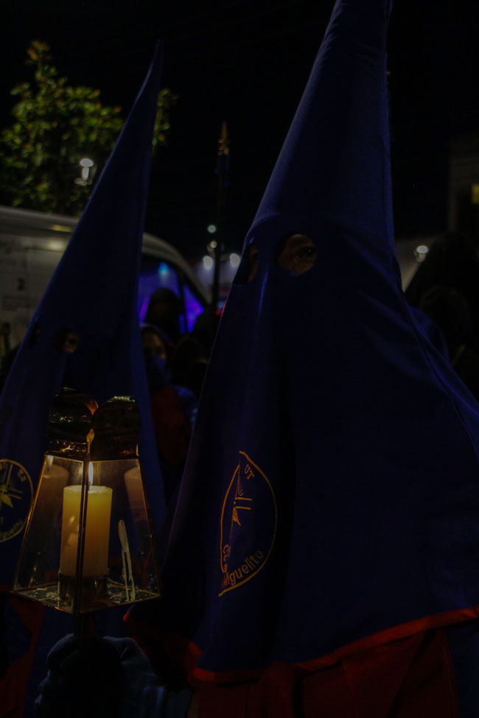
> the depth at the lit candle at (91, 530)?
approx. 132 cm
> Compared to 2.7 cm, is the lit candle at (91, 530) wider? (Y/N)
Y
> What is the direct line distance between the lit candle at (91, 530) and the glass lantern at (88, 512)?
approx. 2 cm
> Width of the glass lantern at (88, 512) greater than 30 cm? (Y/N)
N
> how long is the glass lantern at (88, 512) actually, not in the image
approx. 27 cm
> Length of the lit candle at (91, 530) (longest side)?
approx. 11 cm
